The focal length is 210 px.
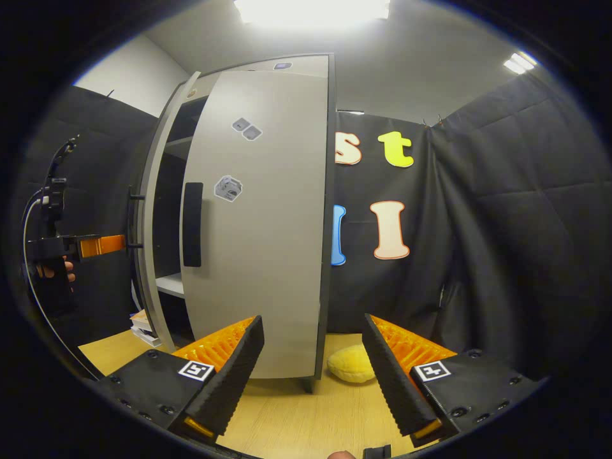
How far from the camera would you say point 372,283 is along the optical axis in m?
0.861

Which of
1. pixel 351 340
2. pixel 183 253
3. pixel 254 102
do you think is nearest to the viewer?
pixel 183 253

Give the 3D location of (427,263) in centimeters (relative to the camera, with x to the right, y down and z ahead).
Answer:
(57.4, 18.1, 83.0)

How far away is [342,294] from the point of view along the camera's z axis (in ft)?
2.858

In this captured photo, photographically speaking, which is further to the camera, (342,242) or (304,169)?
(342,242)

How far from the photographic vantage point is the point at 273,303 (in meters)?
0.332

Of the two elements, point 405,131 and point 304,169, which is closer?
point 304,169

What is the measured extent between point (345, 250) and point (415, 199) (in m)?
0.454

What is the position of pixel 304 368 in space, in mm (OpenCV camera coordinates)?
(-7, 336, 342)

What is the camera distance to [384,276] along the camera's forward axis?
2.815ft

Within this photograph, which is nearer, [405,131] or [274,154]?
[274,154]

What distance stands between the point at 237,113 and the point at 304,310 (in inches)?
16.82

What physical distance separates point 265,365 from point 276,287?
8.39 inches

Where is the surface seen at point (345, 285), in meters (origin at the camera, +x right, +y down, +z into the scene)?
(0.179, 0.285, 0.875)

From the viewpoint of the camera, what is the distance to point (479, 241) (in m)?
0.610

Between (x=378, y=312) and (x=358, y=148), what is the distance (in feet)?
3.085

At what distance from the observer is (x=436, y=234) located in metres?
0.839

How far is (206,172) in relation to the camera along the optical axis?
0.298 metres

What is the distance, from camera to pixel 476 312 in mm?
538

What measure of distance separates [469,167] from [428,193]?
0.275 metres

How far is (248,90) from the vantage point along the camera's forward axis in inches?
12.14

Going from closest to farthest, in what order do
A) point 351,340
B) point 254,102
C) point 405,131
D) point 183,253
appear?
point 183,253, point 254,102, point 351,340, point 405,131

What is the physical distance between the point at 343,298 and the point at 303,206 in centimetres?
68.7
